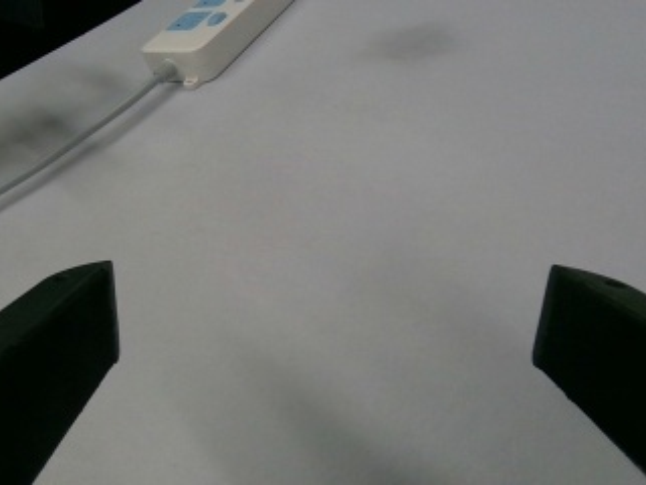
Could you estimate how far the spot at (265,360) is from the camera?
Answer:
17.5 cm
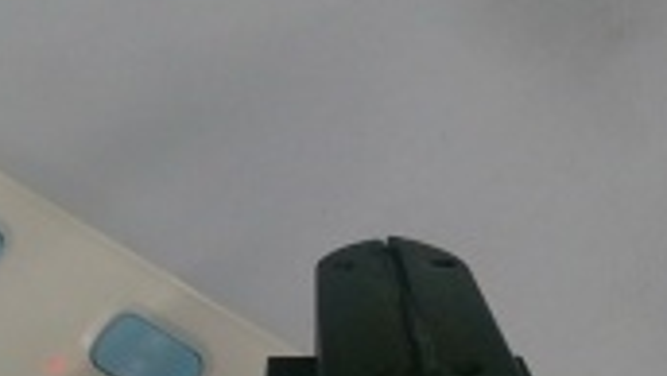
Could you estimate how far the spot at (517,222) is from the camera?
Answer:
20.0 cm
